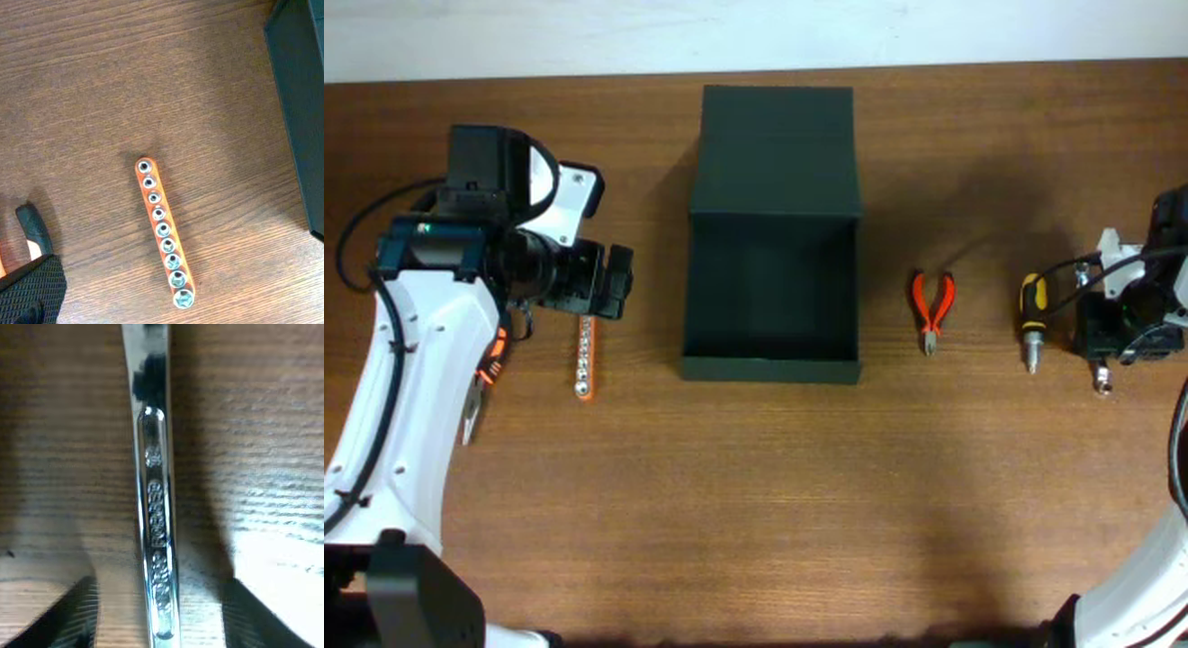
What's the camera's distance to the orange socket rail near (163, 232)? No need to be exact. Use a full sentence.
From where the picture was taken, the orange socket rail near (163, 232) is about 0.25 meters away.
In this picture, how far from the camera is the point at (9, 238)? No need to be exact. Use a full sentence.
Along the camera's viewing axis, the point at (9, 238) is 0.28 meters out.
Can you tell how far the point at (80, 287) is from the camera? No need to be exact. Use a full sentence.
The image puts the point at (80, 287) at a depth of 0.27 meters.
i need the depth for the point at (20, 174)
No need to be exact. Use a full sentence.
From the viewpoint of this photo, the point at (20, 174) is 0.28 meters away.
